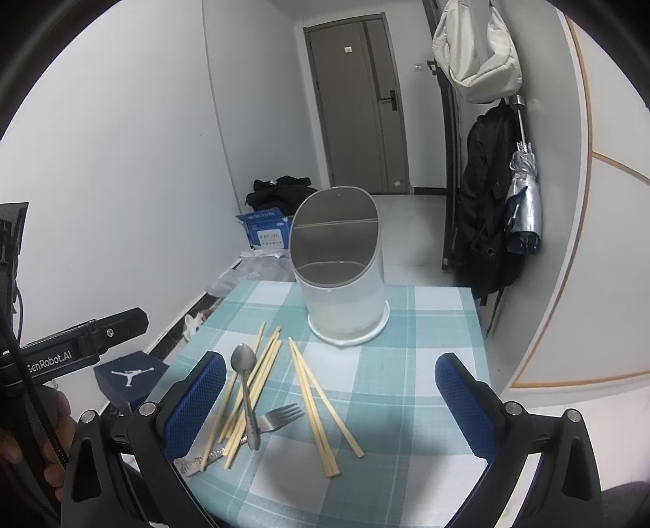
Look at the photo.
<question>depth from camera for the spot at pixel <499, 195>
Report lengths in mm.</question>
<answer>401</answer>
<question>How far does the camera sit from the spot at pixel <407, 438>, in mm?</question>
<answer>200</answer>
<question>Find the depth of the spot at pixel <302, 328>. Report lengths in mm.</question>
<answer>356</answer>
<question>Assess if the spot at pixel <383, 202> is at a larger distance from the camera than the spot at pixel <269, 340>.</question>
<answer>yes</answer>
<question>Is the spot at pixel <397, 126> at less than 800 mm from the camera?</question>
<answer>no</answer>
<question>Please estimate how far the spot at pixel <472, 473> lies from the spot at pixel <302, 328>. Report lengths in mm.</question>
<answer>289</answer>
